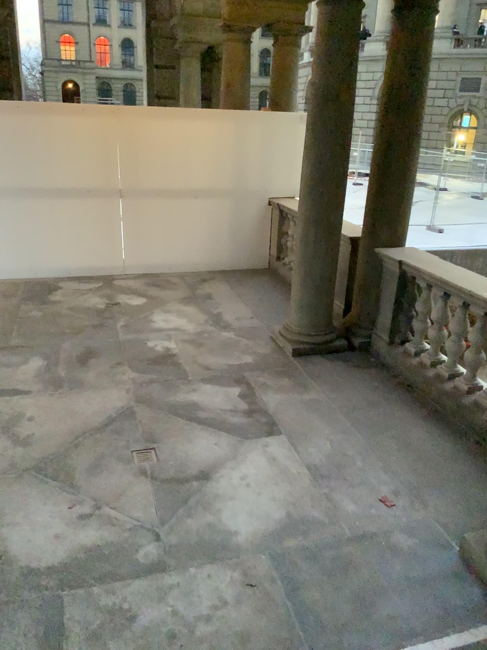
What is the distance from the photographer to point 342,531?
2914mm

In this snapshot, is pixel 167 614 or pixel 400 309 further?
pixel 400 309

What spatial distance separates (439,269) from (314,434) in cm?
167

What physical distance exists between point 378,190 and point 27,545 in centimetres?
396

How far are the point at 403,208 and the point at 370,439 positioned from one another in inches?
86.7

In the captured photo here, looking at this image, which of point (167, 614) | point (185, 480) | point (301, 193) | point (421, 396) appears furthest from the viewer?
point (301, 193)

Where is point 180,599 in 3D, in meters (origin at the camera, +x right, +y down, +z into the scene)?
(-0.29, 1.29, 2.46)

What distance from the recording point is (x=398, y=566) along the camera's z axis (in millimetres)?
2703

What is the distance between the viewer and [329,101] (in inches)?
171

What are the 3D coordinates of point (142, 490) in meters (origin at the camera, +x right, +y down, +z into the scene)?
(-0.59, 1.01, 3.17)

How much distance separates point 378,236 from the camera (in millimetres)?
4973

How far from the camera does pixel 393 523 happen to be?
298cm

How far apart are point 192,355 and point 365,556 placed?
8.31 feet

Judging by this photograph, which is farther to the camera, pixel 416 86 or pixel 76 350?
pixel 76 350

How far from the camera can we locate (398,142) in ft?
15.4

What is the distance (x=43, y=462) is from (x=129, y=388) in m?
1.05

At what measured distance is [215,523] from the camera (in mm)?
2939

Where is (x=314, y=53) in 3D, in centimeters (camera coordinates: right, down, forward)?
(57, -209, 426)

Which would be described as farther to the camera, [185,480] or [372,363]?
[372,363]

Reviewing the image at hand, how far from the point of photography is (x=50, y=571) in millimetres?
2580

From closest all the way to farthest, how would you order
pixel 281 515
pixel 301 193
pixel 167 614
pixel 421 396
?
pixel 167 614 → pixel 281 515 → pixel 421 396 → pixel 301 193

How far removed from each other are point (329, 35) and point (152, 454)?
3.41 m

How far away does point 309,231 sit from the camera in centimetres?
473
